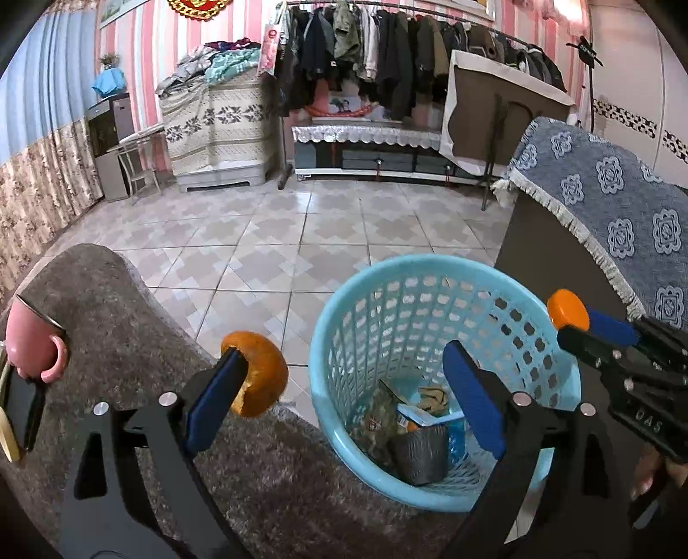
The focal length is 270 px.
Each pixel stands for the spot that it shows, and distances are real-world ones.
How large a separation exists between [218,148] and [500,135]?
1.89m

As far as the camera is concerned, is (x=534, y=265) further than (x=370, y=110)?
No

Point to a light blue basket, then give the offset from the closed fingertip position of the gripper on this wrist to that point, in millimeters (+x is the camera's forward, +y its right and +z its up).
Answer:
(344, 301), offset (102, 1, 10)

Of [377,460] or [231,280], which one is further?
[231,280]

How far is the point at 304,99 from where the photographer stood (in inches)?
58.92

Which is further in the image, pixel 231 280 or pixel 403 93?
pixel 403 93

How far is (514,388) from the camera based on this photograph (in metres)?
0.24

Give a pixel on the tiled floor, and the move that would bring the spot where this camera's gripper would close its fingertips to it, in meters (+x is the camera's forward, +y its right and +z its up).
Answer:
(301,228), offset (1.168, -0.209, 0.259)

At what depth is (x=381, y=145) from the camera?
167.5 cm

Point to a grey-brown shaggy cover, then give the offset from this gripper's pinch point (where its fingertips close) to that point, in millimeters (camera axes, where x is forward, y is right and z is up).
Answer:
(129, 318), offset (64, -209, -9)

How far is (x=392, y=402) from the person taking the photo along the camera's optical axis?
35.2 centimetres

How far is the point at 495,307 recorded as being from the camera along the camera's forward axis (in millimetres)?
274

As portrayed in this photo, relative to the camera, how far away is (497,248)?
4.019ft

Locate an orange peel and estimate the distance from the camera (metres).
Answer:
[258,379], 0.111 metres

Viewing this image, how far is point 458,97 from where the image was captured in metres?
1.18

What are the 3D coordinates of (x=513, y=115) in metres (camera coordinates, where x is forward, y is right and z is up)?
(1.231, 1.101, 1.023)

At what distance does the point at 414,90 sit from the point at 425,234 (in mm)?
940

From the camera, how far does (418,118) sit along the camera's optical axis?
1783 millimetres

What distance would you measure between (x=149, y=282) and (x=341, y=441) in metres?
1.21

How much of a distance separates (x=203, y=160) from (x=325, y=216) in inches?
40.07

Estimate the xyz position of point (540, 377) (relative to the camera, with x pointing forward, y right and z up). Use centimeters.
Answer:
(20.7, 20.7, -10.9)

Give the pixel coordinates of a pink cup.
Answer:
(32,340)
